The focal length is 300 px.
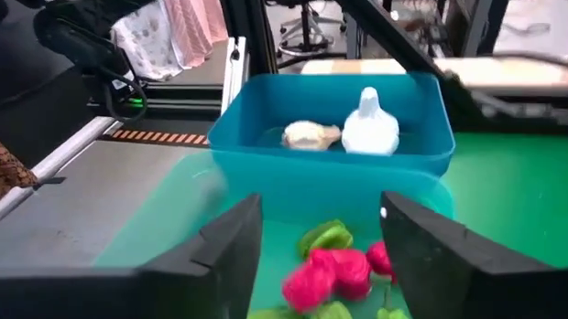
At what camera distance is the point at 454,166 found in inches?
10.81

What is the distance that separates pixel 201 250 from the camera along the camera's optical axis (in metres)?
0.065

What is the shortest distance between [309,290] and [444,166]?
0.117 metres

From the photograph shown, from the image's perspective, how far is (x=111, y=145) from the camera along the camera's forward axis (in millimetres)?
1857

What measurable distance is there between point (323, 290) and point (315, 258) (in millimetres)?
22

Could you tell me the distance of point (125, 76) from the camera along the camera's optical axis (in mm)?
423

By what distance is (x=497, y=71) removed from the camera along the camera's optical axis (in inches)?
15.31

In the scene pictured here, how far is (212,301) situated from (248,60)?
28.2cm

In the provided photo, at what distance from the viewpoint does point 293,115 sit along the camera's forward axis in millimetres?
326

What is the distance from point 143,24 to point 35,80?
967 mm

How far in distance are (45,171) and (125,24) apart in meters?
1.188

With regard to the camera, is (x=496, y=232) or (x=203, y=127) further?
(x=203, y=127)

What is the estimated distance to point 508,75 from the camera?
1.237ft

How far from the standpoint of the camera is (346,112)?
0.309 m

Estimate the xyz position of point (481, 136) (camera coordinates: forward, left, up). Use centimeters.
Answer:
(29.7, -20.2, 2.3)

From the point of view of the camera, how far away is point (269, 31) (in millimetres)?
308

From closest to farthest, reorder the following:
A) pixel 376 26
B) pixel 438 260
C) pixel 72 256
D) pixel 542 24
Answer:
pixel 438 260, pixel 376 26, pixel 72 256, pixel 542 24

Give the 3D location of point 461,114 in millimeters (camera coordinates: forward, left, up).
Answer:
(292, -178, 45)

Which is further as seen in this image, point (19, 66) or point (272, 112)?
point (19, 66)

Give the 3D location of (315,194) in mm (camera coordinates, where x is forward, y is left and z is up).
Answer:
(216, -23, -25)

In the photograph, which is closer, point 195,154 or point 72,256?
point 195,154

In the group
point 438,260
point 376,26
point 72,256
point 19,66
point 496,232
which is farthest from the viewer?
point 19,66

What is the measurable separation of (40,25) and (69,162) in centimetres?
175.2
